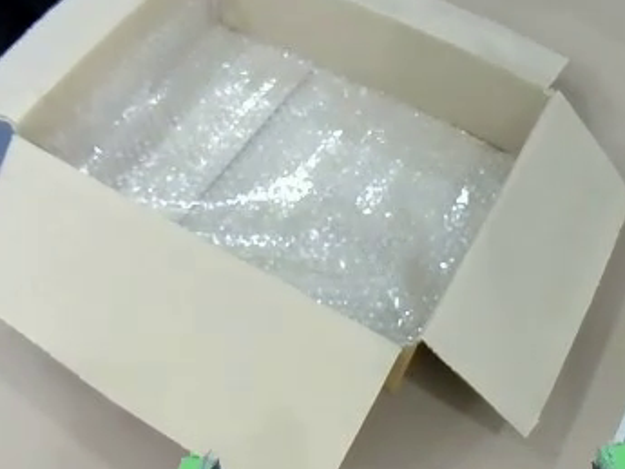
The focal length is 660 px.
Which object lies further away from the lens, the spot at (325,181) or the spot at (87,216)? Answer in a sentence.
The spot at (325,181) is the farther one.
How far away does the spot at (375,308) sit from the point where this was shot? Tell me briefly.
499 millimeters from the camera.
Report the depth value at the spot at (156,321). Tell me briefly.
Maybe 431 millimeters.
